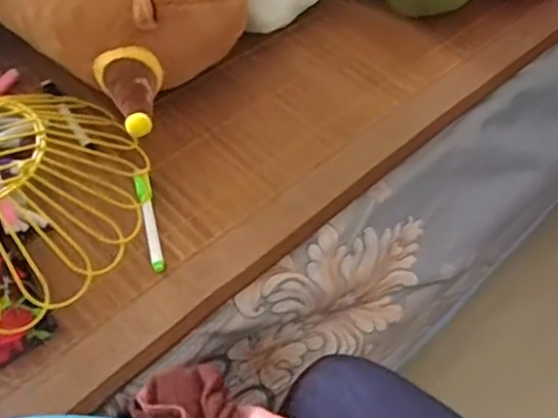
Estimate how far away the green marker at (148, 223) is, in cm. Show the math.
Opposite edges: (141, 174), (159, 273)
Actual size across the line of sight: about 9.2 cm
Size in pixels = sqrt((159 - 141)^2 + (273 - 174)^2) = 101 px
Focal length: about 650 px
Distance from the camera = focal length * actual size / size in pixels = 650 * 9.2 / 101 = 59.2 cm
